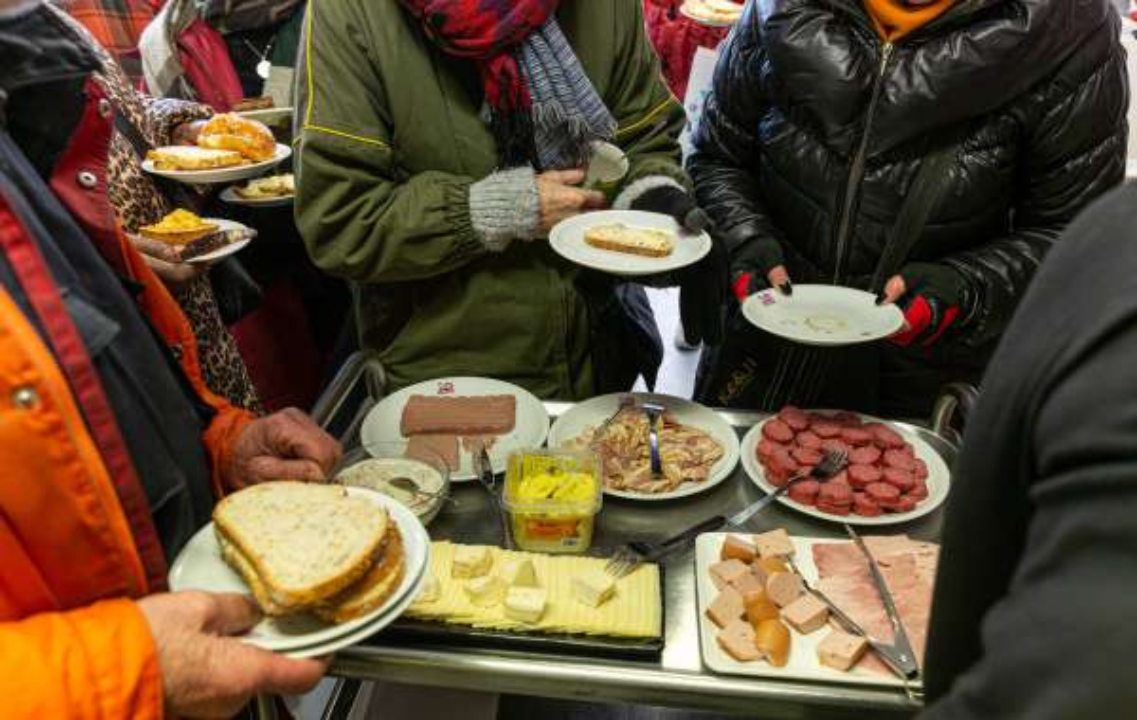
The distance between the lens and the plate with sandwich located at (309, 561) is 877 millimeters.
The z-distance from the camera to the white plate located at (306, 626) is 864 millimeters.
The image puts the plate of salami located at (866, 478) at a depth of 1147 millimeters.
